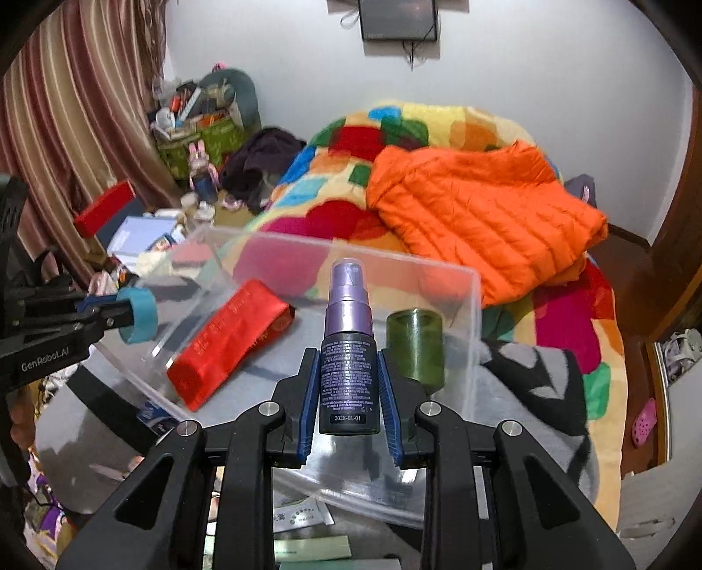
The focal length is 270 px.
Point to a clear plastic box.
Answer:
[475, 307]

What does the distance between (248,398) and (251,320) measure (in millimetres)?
66

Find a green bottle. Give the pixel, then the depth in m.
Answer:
(417, 346), 0.176 m

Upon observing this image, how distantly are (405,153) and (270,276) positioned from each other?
0.46 m

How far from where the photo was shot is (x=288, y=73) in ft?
4.11

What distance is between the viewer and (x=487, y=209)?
0.38 metres

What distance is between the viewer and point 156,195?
1.43 m

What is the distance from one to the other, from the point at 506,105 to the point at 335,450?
1719 mm

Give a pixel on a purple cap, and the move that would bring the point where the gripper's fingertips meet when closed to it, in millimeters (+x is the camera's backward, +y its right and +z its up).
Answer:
(348, 311), offset (5, 1, 27)

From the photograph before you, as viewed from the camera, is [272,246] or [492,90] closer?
[272,246]

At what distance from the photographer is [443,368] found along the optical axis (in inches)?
6.80

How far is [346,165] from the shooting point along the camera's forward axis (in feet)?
2.11

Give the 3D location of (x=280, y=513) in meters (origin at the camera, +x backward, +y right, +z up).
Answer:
(-0.122, -0.040, -0.137)

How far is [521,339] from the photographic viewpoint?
1.174 feet

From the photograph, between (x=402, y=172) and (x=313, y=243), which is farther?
(x=402, y=172)

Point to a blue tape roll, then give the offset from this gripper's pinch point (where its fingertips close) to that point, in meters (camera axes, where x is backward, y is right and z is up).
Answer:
(140, 316), offset (-0.013, -0.137, 0.020)

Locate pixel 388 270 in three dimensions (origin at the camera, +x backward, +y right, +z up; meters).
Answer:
(-0.202, 0.033, 0.015)

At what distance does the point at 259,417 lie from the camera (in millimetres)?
71

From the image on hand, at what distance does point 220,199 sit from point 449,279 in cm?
110.9

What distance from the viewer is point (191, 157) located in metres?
0.93

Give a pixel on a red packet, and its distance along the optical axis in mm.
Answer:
(228, 342), 212 mm

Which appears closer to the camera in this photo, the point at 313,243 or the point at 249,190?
the point at 313,243

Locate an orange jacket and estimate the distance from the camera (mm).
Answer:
(478,219), 386 mm
